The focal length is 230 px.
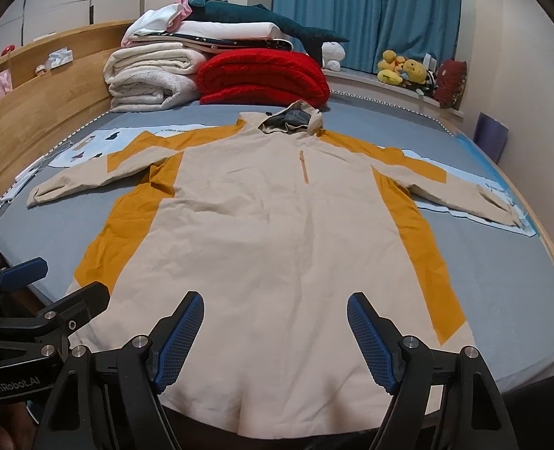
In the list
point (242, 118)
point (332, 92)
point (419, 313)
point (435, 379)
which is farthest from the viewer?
point (332, 92)

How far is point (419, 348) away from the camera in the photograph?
0.065m

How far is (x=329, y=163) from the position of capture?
541 mm

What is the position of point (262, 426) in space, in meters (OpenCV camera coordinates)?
(-0.013, 0.193, 0.160)

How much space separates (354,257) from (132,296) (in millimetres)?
319

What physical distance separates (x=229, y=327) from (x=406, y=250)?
29.2 centimetres

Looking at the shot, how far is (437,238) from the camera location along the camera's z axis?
38.0 cm

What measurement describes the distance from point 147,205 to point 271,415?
38.5 centimetres

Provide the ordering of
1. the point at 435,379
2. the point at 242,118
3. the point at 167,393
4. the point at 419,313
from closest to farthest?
the point at 435,379, the point at 167,393, the point at 419,313, the point at 242,118

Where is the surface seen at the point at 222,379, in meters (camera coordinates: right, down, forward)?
(-0.056, 0.160, 0.198)

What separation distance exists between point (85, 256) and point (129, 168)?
252 mm

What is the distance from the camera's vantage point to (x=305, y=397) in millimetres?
185

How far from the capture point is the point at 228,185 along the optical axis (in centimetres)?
44.9

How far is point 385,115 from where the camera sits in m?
0.997

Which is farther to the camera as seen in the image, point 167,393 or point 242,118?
point 242,118

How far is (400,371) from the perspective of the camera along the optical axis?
0.060 m

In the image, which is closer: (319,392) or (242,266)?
(319,392)

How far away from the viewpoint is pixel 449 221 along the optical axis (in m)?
0.422

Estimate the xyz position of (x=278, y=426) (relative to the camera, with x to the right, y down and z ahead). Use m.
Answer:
(0.002, 0.194, 0.161)

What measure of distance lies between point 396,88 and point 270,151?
113.8 cm

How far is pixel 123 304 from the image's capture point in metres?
0.247

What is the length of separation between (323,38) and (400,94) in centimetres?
64.2

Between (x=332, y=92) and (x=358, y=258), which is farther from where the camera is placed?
(x=332, y=92)
